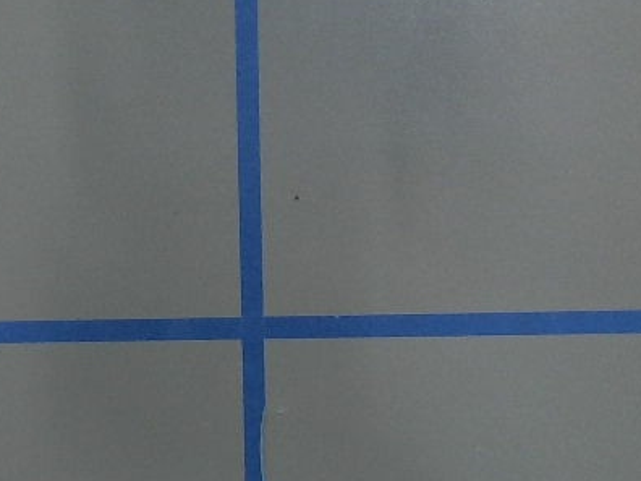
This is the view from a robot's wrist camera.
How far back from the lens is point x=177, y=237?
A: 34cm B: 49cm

A

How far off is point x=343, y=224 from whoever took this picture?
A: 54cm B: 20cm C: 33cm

C

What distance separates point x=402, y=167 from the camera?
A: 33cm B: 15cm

A

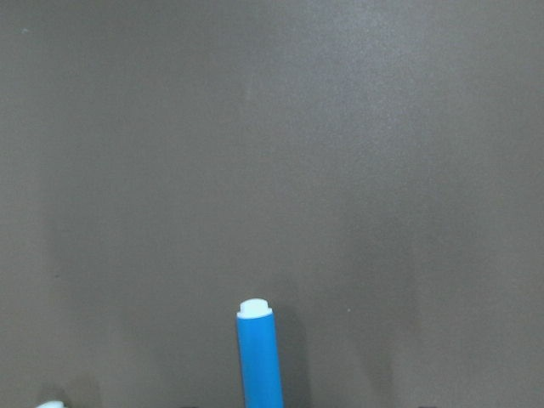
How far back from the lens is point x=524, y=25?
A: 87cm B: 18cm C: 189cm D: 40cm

B

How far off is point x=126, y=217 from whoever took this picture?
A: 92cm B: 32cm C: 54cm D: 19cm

D

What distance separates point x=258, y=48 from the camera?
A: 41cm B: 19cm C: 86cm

B

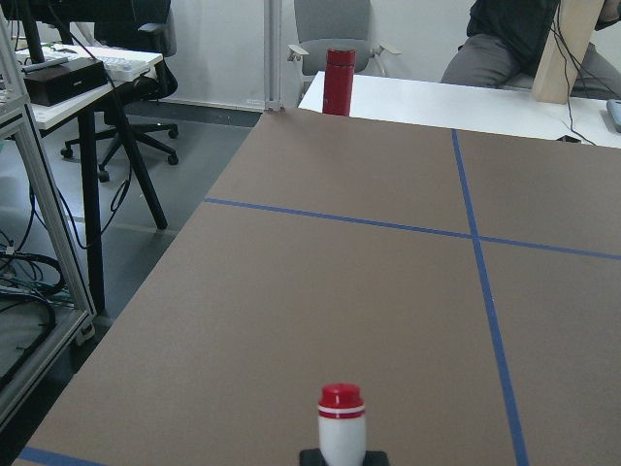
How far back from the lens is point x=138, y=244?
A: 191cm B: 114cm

A

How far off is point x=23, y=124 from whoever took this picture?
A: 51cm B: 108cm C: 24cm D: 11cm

B

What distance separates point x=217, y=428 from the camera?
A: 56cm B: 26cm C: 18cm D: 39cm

D

